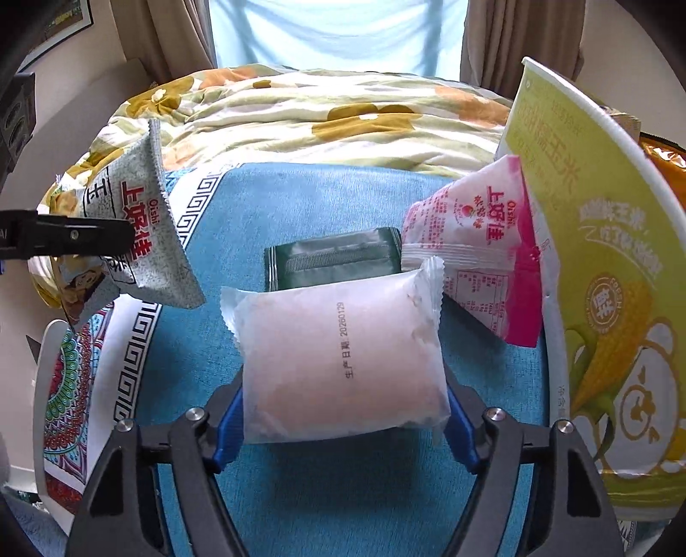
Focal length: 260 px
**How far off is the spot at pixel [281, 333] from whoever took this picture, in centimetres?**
8.5cm, roughly.

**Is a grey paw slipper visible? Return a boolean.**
False

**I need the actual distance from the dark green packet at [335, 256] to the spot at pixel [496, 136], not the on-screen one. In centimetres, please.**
It's about 67.3cm.

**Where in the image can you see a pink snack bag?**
[479, 244]

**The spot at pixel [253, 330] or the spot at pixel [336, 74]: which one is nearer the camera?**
The spot at pixel [253, 330] is closer.

